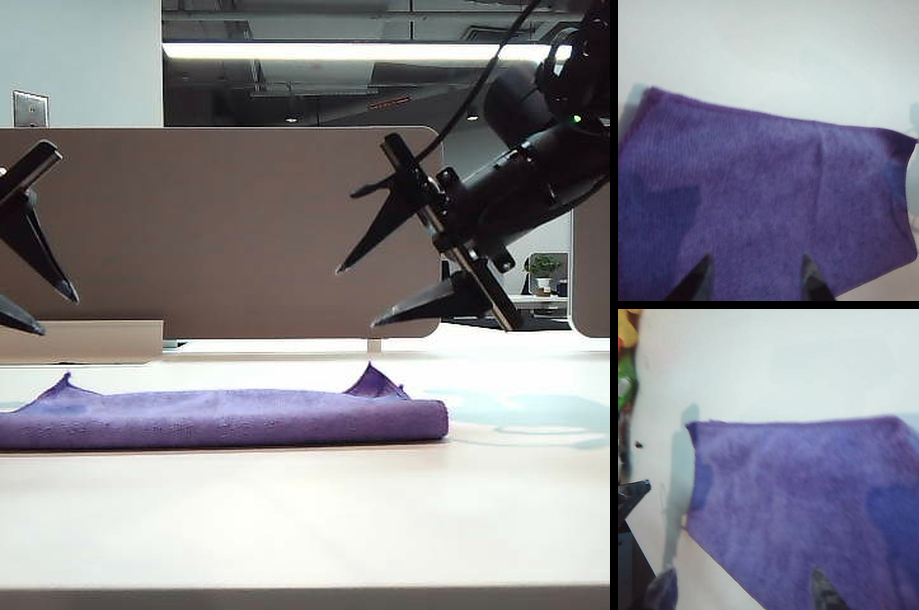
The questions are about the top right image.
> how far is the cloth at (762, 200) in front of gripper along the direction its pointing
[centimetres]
About 9.2 cm.
